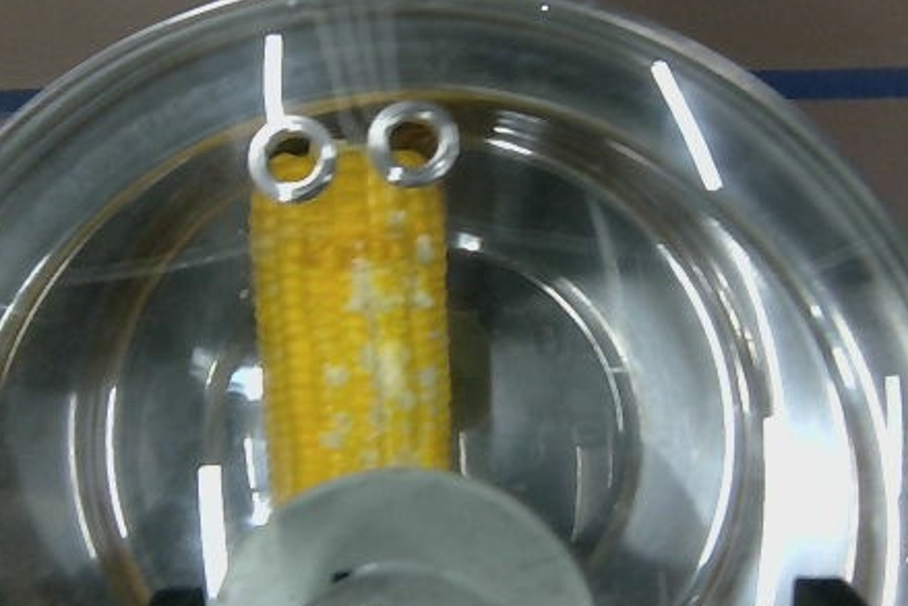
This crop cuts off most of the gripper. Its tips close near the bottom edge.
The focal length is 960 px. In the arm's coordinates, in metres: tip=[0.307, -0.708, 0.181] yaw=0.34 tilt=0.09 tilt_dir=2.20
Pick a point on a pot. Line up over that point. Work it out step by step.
Pot: pixel (646, 348)
Going straight down, the gripper lands at: (491, 594)
Offset right in the image ≈ 0.052 m
Offset up in the image ≈ 0.025 m
Image right, in the arm's axes = (cos(yaw), sin(yaw)) = (cos(0.34), sin(0.34)) = (0.943, 0.333)
Image up, in the arm's axes = (-sin(yaw), cos(yaw)) = (-0.333, 0.943)
Move = offset right × image right + offset up × image up = 0.052 × (0.943, 0.333) + 0.025 × (-0.333, 0.943) = (0.041, 0.041) m
New position = tip + move = (0.307, -0.708) + (0.041, 0.041) = (0.348, -0.667) m
Distance to move = √(0.041² + 0.041²) = 0.058 m
Lined up already (within 0.02 m)? 0.058 ≥ 0.02, so no
